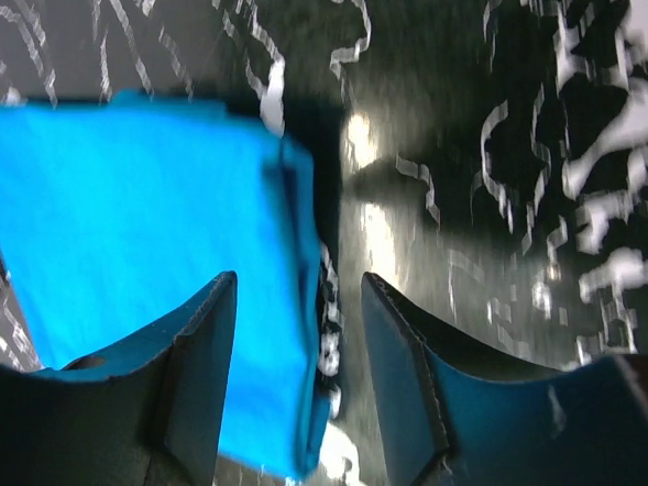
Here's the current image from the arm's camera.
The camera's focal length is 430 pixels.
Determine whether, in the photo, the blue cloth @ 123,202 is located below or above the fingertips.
Above.
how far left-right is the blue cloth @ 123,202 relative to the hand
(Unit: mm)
Left: 85mm.
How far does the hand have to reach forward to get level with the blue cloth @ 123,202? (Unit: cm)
Approx. 6.2cm.
